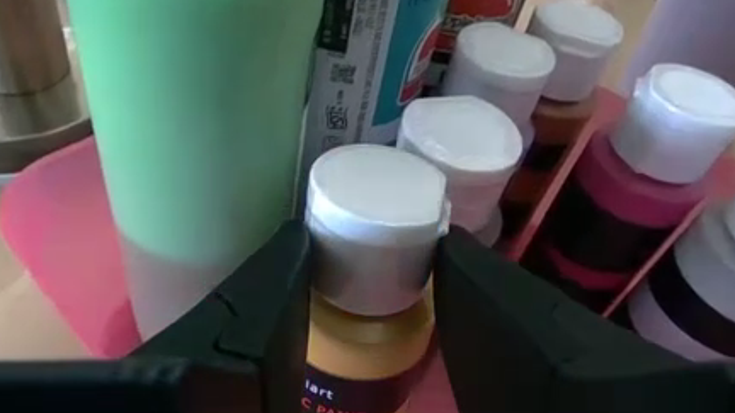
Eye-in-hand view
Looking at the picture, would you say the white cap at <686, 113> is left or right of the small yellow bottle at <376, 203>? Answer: Right
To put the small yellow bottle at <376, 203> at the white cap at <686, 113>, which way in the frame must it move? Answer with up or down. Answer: Up
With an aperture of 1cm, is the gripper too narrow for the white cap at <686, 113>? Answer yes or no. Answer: Yes
